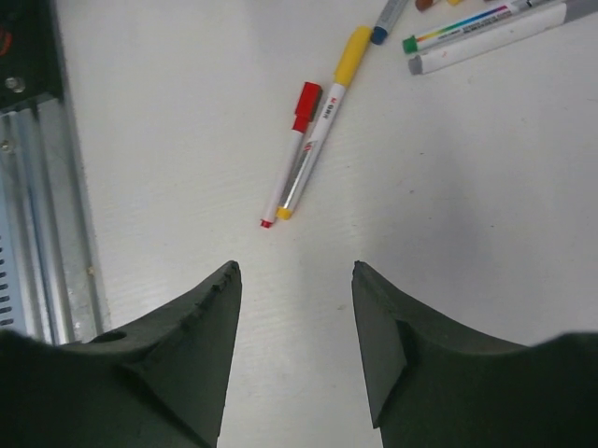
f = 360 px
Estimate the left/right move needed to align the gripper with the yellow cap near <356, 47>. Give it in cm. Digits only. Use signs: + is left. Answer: -3.9
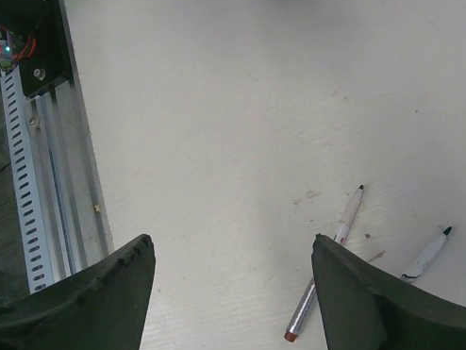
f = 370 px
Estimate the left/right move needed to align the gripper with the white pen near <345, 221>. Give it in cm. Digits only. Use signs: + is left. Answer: -8.4
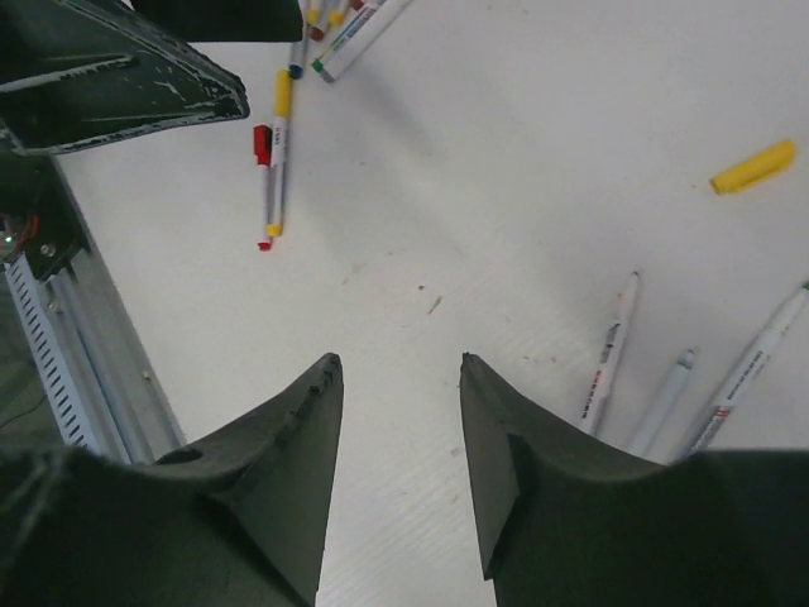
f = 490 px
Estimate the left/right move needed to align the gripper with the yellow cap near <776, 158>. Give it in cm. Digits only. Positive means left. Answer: -20.5
